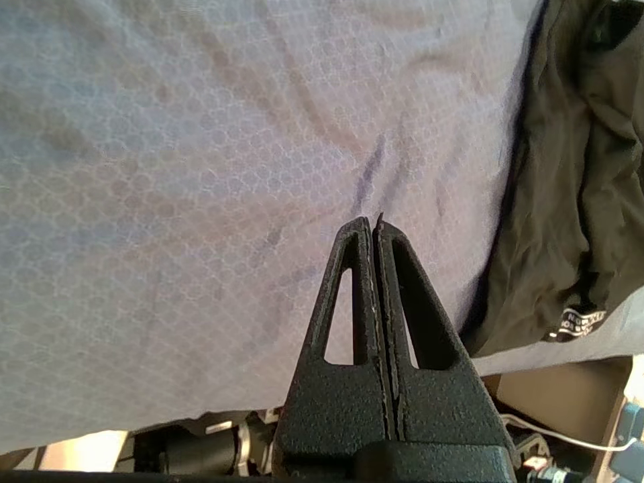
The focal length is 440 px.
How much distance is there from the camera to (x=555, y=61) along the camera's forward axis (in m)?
0.339

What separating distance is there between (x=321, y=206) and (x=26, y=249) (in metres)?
0.137

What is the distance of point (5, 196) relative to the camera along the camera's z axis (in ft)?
0.509

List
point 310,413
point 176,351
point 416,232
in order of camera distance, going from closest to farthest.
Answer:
1. point 310,413
2. point 176,351
3. point 416,232

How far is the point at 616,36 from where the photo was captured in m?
0.344

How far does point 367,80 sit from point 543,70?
0.177 m

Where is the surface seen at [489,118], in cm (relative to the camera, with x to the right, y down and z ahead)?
(12.5, -9.2, 32.5)

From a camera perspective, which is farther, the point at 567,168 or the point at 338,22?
the point at 567,168

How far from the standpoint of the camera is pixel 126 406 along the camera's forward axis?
0.222m

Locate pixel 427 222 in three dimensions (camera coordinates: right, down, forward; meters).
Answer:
(0.074, -0.013, 0.306)

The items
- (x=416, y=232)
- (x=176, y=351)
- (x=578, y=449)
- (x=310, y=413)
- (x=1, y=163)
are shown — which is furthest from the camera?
(x=578, y=449)

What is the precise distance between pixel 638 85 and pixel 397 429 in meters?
0.415

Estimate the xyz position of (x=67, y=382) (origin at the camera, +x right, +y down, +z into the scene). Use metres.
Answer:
(-0.112, 0.062, 0.192)

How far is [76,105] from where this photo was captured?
160 millimetres

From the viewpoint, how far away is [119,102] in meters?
0.167

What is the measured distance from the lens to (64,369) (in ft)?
0.617

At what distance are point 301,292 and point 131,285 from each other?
9.5 centimetres

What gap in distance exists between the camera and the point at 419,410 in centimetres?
7.6

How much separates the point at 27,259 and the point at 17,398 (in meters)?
0.064

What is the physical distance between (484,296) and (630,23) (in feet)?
0.807

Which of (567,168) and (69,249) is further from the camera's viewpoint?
(567,168)

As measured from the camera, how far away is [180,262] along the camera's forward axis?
0.656 feet

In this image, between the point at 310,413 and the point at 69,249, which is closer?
the point at 310,413
